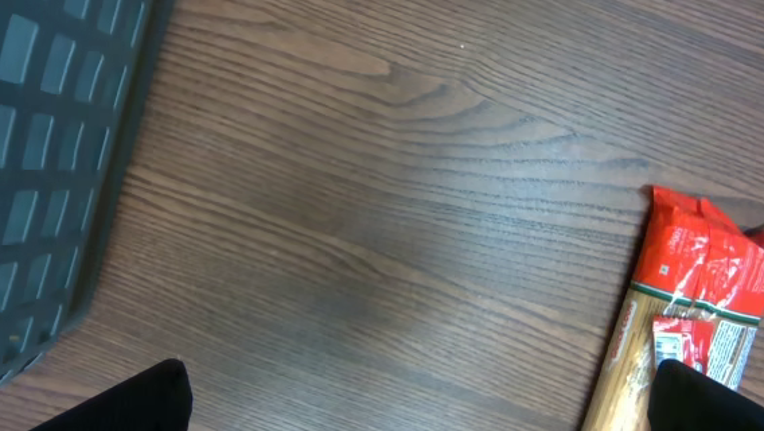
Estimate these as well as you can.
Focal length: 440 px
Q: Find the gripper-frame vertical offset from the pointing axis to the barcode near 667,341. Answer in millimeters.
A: down 108
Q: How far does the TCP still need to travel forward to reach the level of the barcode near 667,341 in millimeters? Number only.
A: 141
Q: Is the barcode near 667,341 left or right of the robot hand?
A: right
